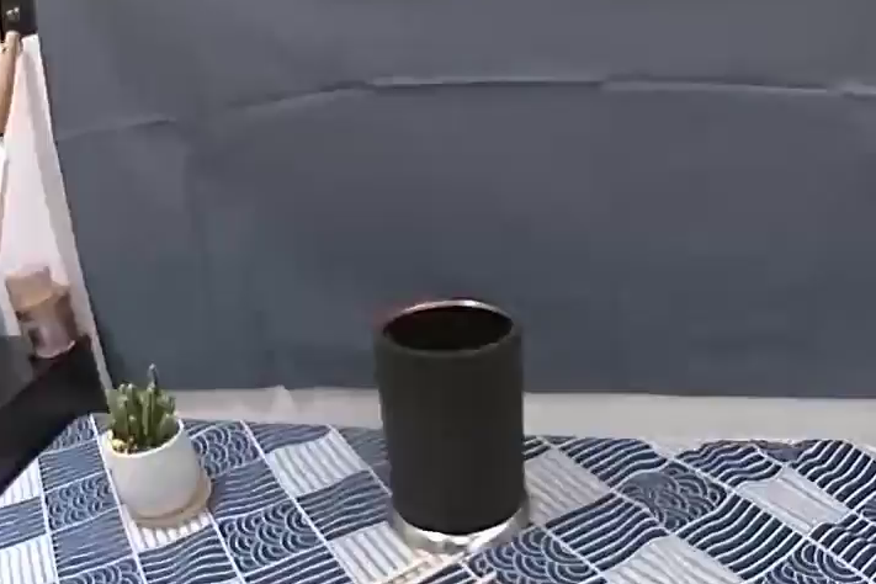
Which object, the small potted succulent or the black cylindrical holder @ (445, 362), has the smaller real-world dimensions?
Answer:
small potted succulent
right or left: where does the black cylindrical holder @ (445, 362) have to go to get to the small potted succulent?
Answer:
left
